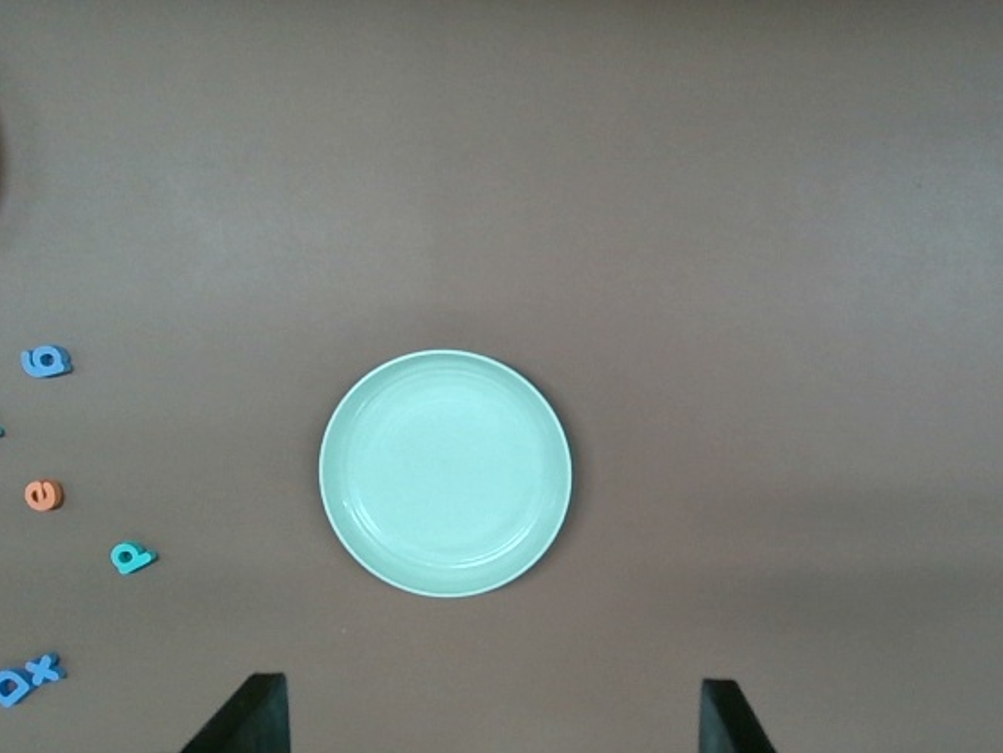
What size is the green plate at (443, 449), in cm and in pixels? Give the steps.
Real size: about 19.7 cm
Edges: (320, 473), (570, 473)
Size in pixels = 570 - 320 = 250 px
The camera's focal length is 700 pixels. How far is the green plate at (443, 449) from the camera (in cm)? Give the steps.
Distance from the camera = focal length * real size / size in pixels = 700 * 19.7 / 250 = 55.2 cm
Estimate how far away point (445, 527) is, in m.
0.58
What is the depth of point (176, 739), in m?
0.62
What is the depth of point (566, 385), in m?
0.57
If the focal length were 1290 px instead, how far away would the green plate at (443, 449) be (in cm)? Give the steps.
Distance from the camera = focal length * real size / size in pixels = 1290 * 19.7 / 250 = 101.7 cm
